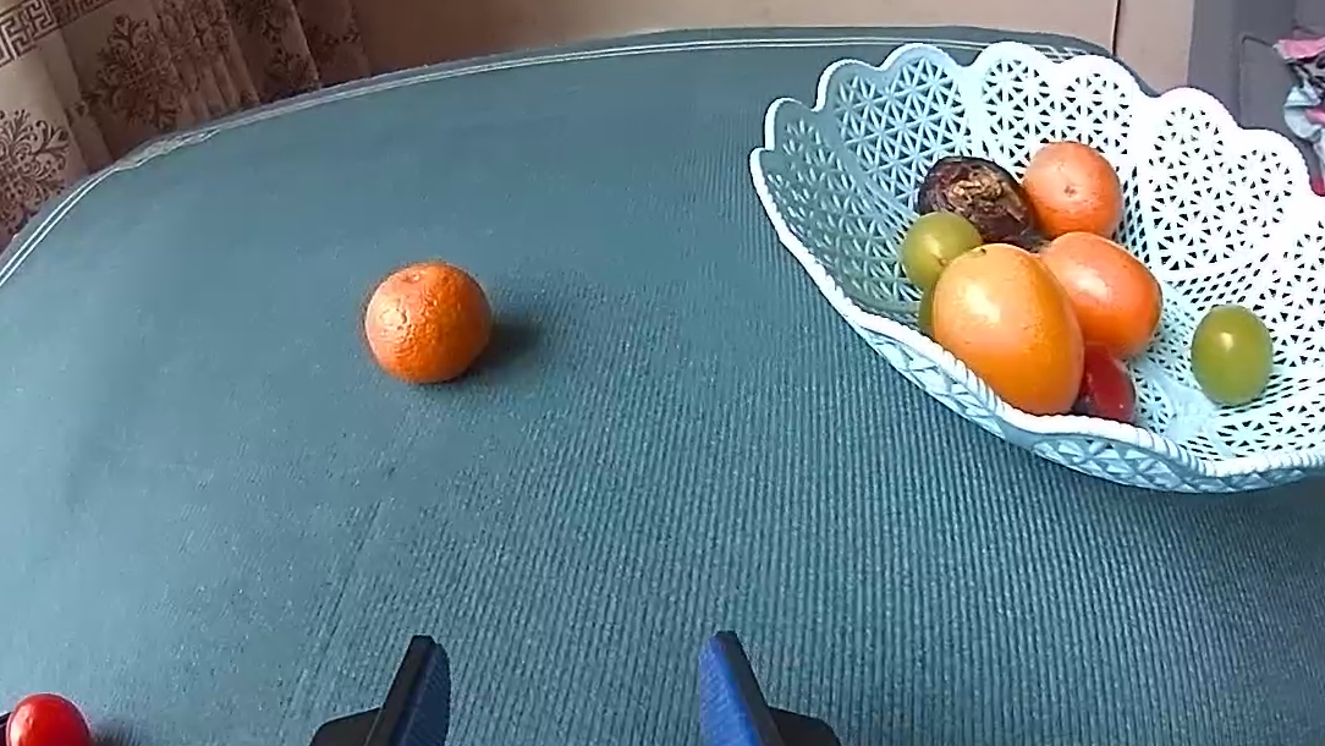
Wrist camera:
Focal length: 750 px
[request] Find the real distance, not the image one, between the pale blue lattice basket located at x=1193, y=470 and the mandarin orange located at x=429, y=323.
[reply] 20.0 centimetres
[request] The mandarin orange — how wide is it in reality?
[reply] 4.1 centimetres
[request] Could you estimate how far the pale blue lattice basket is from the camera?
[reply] 10.6 centimetres
